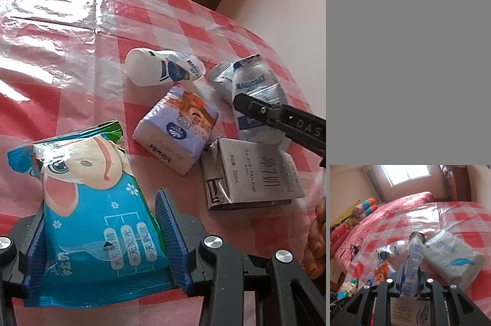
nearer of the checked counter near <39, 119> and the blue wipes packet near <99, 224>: the blue wipes packet
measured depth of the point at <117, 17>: 29.0cm
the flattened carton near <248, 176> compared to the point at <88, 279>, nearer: the point at <88, 279>
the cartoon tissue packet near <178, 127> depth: 19.0cm
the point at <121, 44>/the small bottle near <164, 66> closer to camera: the small bottle near <164, 66>
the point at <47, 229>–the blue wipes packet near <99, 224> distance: 2.0cm
